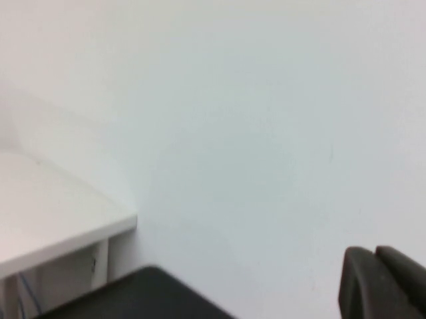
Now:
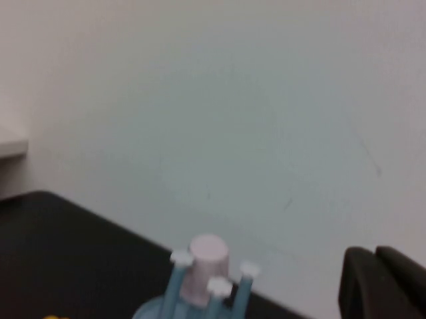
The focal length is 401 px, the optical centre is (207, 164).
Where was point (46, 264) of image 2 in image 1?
out of view
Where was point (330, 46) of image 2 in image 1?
out of view
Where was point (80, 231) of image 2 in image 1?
out of view
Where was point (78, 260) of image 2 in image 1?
out of view
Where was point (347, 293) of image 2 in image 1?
on the gripper
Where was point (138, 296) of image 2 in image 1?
out of view
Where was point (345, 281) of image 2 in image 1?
on the gripper
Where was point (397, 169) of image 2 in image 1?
out of view
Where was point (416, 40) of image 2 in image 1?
out of view
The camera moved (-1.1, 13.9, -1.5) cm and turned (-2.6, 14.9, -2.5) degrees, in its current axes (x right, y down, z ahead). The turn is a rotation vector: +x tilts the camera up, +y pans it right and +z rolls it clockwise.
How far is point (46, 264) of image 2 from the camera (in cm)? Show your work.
Same point in image 1: out of view, so can't triangulate
Depth ≈ 53.3 cm
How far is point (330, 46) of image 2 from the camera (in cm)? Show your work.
Same point in image 1: out of view, so can't triangulate
Depth ≈ 48.5 cm
